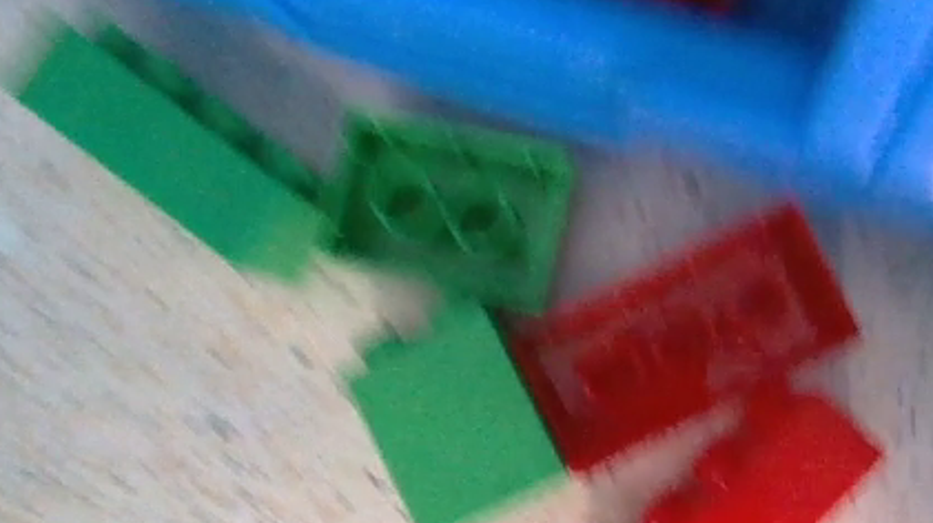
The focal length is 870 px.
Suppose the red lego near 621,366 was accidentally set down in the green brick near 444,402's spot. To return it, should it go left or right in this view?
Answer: right
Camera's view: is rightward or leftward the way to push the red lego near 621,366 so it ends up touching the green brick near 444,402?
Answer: leftward
